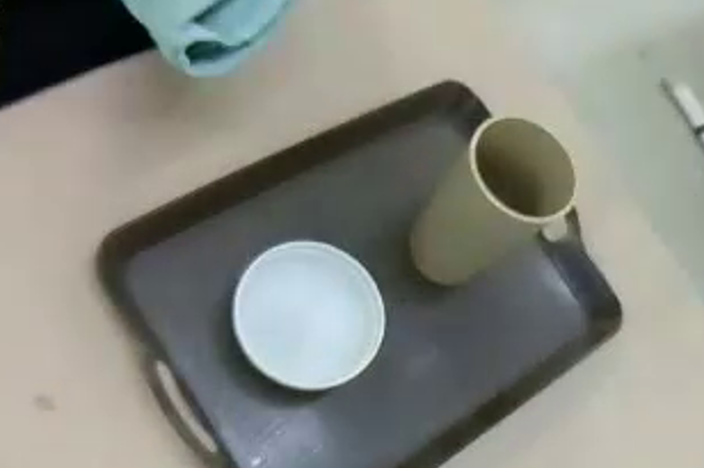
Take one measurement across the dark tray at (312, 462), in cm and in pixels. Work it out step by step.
Physical span ≈ 28.5 cm
Edges: (259, 164), (458, 449)
Span in the image = √((458 - 259)² + (449 - 164)²) = 348 px
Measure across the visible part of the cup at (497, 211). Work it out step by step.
Physical span ≈ 7.8 cm
Edges: (447, 175), (534, 238)
Span in the image = √((534 - 447)² + (238 - 175)²) = 107 px
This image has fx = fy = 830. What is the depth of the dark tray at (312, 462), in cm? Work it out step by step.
Distance from the camera = focal length · physical span / span in the image = 830 · 28.5 / 348 = 68.0 cm
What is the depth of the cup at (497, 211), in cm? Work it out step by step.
Distance from the camera = focal length · physical span / span in the image = 830 · 7.8 / 107 = 60.5 cm
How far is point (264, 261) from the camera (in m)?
0.605
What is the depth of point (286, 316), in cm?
61.3
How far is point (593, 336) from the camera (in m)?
0.735
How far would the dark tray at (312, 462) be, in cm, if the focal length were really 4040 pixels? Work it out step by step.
Distance from the camera = focal length · physical span / span in the image = 4040 · 28.5 / 348 = 330.9 cm
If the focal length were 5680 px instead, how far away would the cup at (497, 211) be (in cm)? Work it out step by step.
Distance from the camera = focal length · physical span / span in the image = 5680 · 7.8 / 107 = 414.1 cm
